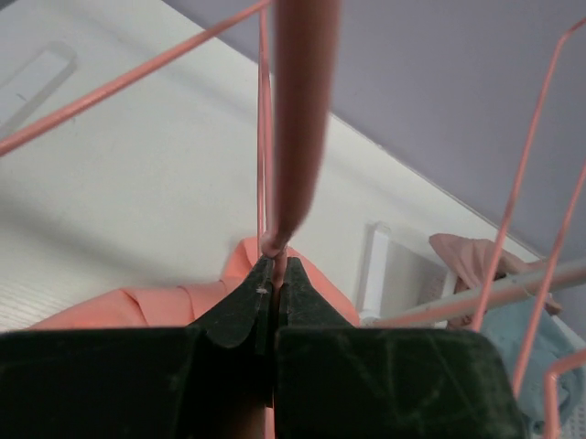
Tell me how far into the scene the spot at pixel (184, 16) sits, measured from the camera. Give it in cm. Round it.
60 cm
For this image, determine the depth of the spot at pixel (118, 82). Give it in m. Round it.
0.48 m
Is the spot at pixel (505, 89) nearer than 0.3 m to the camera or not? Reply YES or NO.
NO
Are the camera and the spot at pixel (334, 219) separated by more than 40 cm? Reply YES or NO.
YES
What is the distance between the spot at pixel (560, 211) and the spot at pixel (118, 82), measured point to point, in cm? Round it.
85 cm
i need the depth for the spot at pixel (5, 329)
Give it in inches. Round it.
13 in
